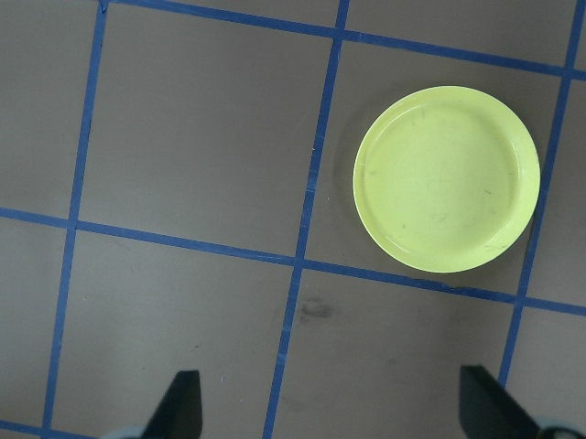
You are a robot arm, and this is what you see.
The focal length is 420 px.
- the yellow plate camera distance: 43 cm
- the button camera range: No button in view
